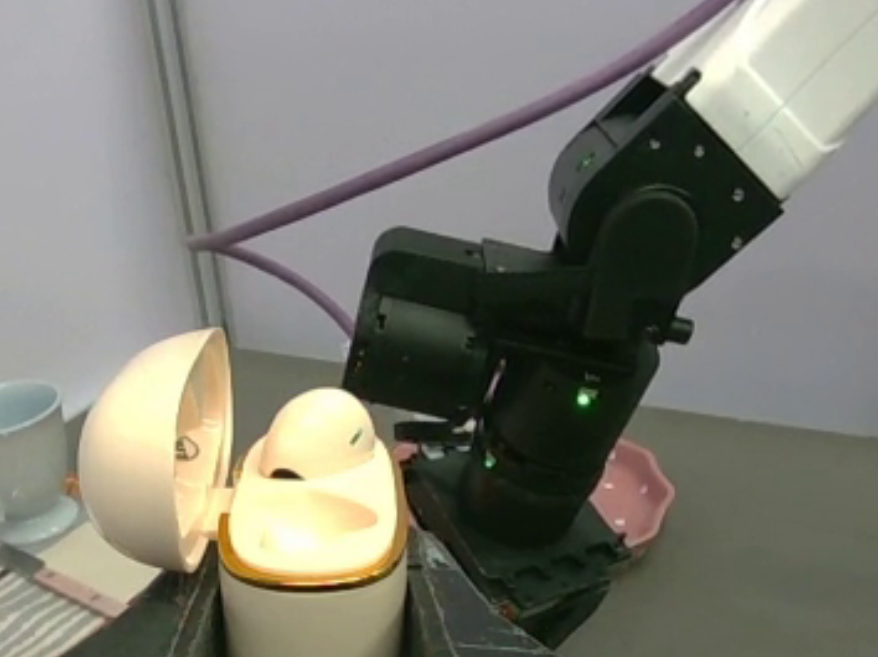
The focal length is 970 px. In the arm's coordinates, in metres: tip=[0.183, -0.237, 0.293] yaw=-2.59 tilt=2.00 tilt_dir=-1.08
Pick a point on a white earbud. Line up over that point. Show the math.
White earbud: pixel (323, 435)
Spot straight below the gripper: (316, 555)
Gap right in the picture ≈ 0.004 m
Gap up in the picture ≈ -0.008 m (measured in the arm's xy plane; from this camera angle, the point appears above the landing spot)
Picture right, in the arm's axes = (cos(yaw), sin(yaw)) = (cos(-2.59), sin(-2.59)) = (-0.852, -0.524)
Picture up, in the arm's axes = (-sin(yaw), cos(yaw)) = (0.524, -0.852)
Move = gap right · picture right + gap up · picture up = 0.004 · (-0.852, -0.524) + (-0.008) · (0.524, -0.852) = (-0.008, 0.005) m
Goal = tip + move = (0.183, -0.237) + (-0.008, 0.005) = (0.175, -0.232) m
Distance to move = √((-0.008)² + 0.005²) = 0.009 m
Lined up before the move (within 0.02 m)? 0.009 < 0.02, so yes
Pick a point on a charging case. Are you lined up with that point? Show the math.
Charging case: pixel (311, 551)
Spot straight below the gripper: (316, 555)
Gap right in the picture ≈ 0.003 m
Gap up in the picture ≈ -0.033 m
Picture right, in the arm's axes = (cos(yaw), sin(yaw)) = (cos(-2.59), sin(-2.59)) = (-0.852, -0.524)
Picture up, in the arm's axes = (-sin(yaw), cos(yaw)) = (0.524, -0.852)
Move = gap right · picture right + gap up · picture up = 0.003 · (-0.852, -0.524) + (-0.033) · (0.524, -0.852) = (-0.020, 0.027) m
Goal = tip + move = (0.183, -0.237) + (-0.020, 0.027) = (0.163, -0.210) m
Distance to move = √((-0.020)² + 0.027²) = 0.034 m
Lined up (within 0.02 m)? 0.034 ≥ 0.02, so no
